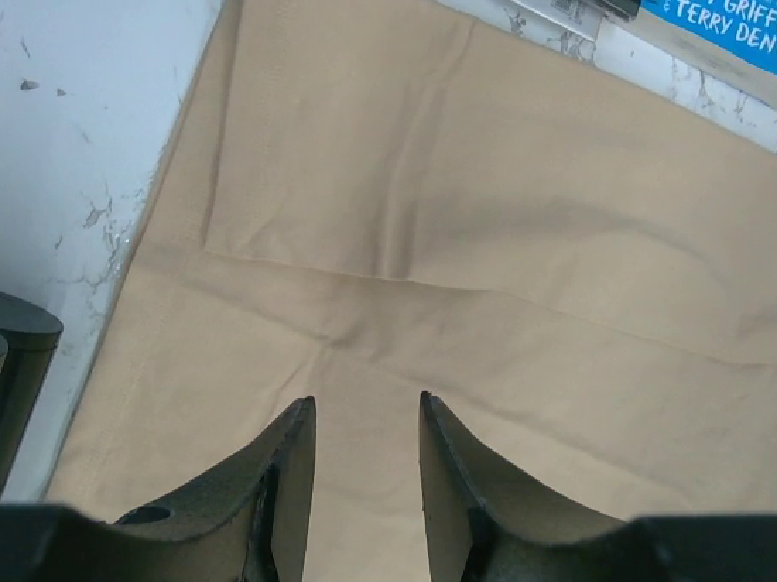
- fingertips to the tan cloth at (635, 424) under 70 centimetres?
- yes
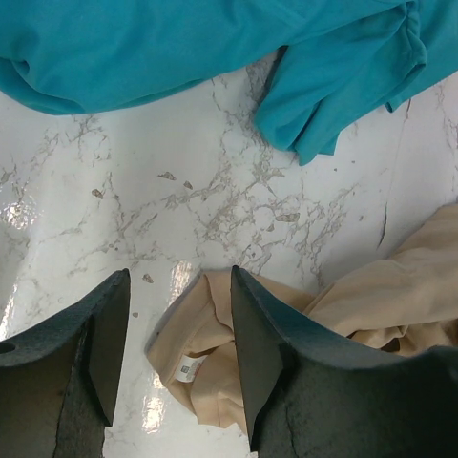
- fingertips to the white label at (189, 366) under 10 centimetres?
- no
